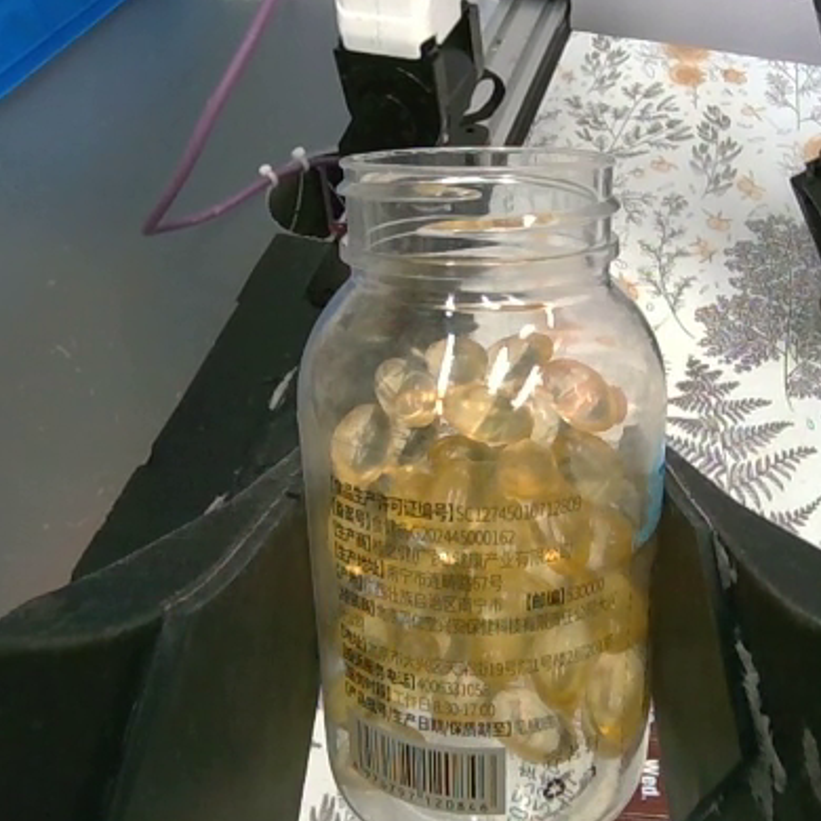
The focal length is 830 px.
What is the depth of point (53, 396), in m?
0.486
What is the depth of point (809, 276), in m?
0.534
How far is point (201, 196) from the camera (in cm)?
59.6
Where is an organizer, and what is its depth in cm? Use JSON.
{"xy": [17, 13], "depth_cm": 66.3}
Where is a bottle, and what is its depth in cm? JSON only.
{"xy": [485, 375], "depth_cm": 9.7}
